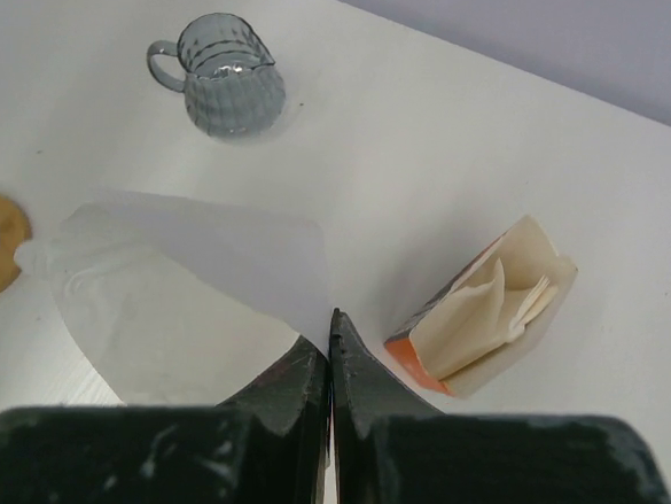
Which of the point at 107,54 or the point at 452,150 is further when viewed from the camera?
the point at 107,54

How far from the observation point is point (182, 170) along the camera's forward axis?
0.494 metres

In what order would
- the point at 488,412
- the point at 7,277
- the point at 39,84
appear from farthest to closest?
the point at 39,84
the point at 7,277
the point at 488,412

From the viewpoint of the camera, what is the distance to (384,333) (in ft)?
1.446

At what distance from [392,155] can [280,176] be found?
12.5 centimetres

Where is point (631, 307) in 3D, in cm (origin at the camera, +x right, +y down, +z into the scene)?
(29.9, 5.6, 44.3)

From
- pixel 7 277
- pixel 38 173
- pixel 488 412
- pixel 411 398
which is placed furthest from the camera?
pixel 38 173

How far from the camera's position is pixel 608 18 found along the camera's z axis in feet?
1.418

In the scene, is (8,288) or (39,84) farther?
(39,84)

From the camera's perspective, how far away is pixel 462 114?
50.8 cm

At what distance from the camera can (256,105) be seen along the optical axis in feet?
1.525

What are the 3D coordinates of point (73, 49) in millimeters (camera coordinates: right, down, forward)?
(-313, -241, 541)

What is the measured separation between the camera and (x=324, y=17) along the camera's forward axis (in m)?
0.548

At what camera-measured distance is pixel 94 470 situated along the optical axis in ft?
0.101

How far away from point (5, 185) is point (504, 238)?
516 mm

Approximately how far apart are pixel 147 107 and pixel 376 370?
1.689 ft

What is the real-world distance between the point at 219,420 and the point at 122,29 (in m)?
0.638

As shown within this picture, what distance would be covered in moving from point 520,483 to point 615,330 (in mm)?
490

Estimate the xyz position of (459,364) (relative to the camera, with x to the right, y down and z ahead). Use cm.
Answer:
(9.9, 9.0, 35.7)

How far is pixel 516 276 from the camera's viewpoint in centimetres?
35.2

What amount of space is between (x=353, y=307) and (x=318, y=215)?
0.342 feet

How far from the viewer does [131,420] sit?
33mm

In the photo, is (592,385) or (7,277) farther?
(7,277)
